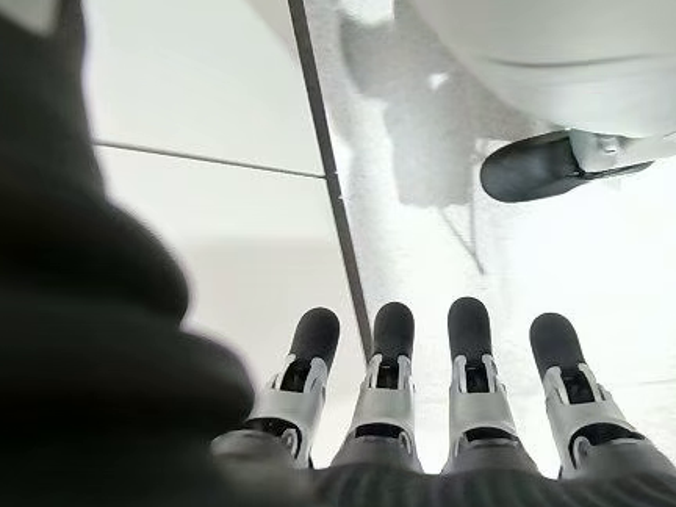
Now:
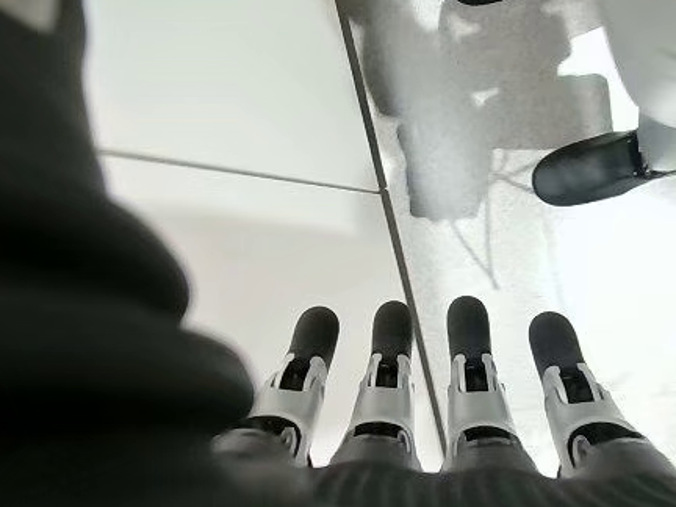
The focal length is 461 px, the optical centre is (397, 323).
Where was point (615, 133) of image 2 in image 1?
[559, 132]
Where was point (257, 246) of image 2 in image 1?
[173, 230]
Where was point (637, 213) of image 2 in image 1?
[578, 212]
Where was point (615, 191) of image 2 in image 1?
[558, 190]
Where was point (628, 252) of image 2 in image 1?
[568, 250]
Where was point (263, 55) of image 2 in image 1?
[192, 32]
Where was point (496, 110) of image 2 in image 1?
[447, 100]
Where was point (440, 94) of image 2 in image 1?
[392, 81]
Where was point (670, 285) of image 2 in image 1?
[606, 284]
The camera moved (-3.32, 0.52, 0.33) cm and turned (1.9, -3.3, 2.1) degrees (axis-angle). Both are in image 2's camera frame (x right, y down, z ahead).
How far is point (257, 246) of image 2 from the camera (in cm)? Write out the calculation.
Match in image 1: (173, 230)
Lens distortion: small
Without the rotation = (173, 230) rotated by (-1.9, 3.3, -2.1) degrees = (203, 255)
Parallax in x = 203 − 257 = -54 px
Pixels from centre = 203 − 397 = -194 px
Depth = (focal length × move right − pixels from centre × move ahead) / parallax = (461 × (-3.32) − (-194) × 0.33) / (-54) = (-1530.52 − (-64.02)) / (-54) = -1466.5 / (-54) = 27.2 cm
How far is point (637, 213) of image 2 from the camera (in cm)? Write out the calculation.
Match in image 1: (578, 212)
Lens distortion: small
Without the rotation = (578, 212) rotated by (-1.9, 3.3, -2.1) degrees = (604, 218)
Parallax in x = 604 − 637 = -33 px
Pixels from centre = 604 − 397 = 207 px
Depth = (focal length × move right − pixels from centre × move ahead) / parallax = (461 × (-3.32) − 207 × 0.33) / (-33) = (-1530.52 − 68.31) / (-33) = -1598.83 / (-33) = 48.4 cm
